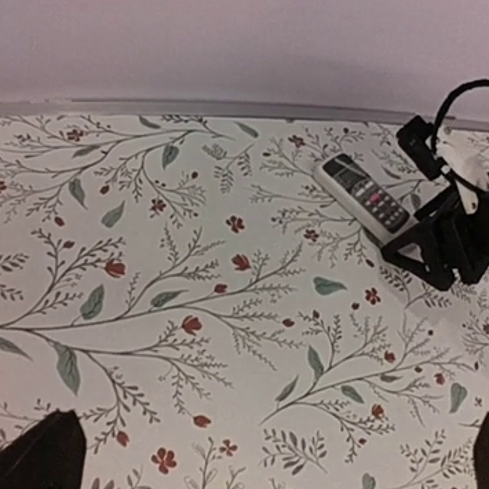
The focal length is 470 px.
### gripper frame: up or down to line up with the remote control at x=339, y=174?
Down

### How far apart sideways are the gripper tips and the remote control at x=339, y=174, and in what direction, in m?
Right: 0.062 m

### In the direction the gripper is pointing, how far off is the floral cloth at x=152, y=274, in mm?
Roughly 240 mm

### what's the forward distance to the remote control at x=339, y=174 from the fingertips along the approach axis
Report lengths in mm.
Roughly 391 mm

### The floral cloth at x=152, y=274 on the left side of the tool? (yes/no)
Yes

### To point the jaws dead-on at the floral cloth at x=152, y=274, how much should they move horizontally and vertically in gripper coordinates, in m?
Left: 0.100 m, then down: 0.113 m

